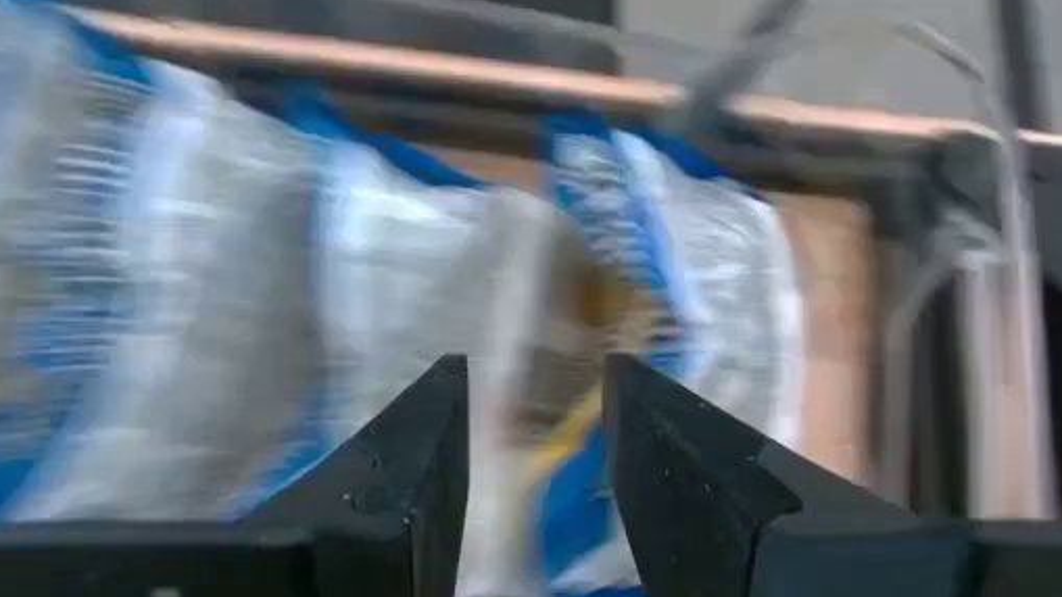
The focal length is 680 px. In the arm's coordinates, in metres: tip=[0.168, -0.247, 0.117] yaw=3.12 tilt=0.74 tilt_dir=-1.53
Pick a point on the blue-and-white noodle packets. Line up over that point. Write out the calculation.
Blue-and-white noodle packets: pixel (234, 280)
Going straight down, the gripper lands at: (533, 436)
Offset right in the picture: about -0.074 m
Offset up in the picture: about 0.034 m
Picture right, in the arm's axes = (cos(yaw), sin(yaw)) = (cos(3.12), sin(3.12)) = (-1.000, 0.022)
Picture up, in the arm's axes = (-sin(yaw), cos(yaw)) = (-0.022, -1.000)
Move = offset right * picture right + offset up * picture up = -0.074 * (-1.000, 0.022) + 0.034 * (-0.022, -1.000) = (0.073, -0.036) m
Goal = tip + move = (0.168, -0.247) + (0.073, -0.036) = (0.241, -0.283) m
Distance to move = sqrt(0.073^2 + (-0.036)^2) = 0.081 m
Already lined up (within 0.02 m)? 0.081 >= 0.02, so no
